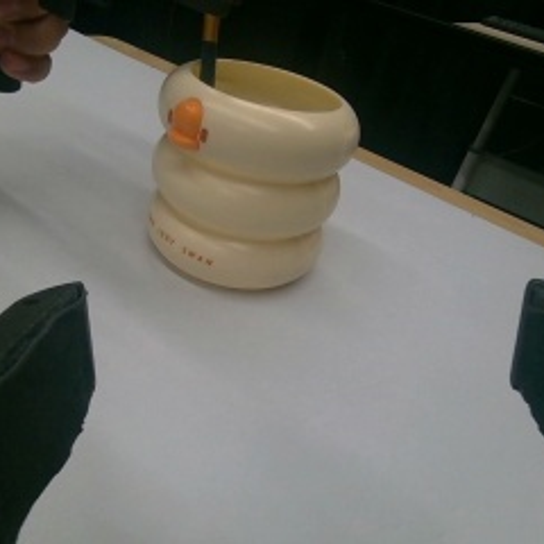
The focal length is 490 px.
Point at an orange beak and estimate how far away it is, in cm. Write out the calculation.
Location: (184, 125)
Edge pixels: (185, 100), (185, 146)
Size in the image = 146 − 100 = 46 px
Actual size ≈ 1.9 cm
Distance = focal length × actual size / size in the image = 490 × 1.9 / 46 = 20.2 cm
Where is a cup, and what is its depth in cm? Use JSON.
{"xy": [243, 171], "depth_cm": 22.4}
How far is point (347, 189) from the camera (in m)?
0.418
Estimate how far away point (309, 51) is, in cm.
157.3
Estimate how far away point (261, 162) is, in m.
0.220
